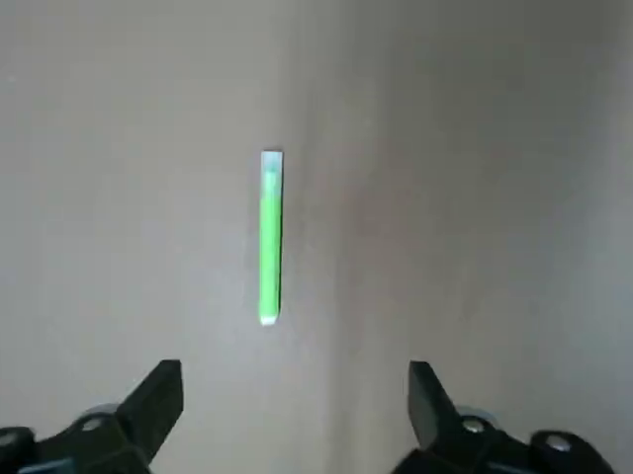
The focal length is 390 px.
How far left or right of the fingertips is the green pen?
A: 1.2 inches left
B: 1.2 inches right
A
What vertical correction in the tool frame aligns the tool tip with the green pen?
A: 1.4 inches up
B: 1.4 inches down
A
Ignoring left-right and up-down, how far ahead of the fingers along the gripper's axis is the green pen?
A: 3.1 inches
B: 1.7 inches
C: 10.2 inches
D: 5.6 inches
D
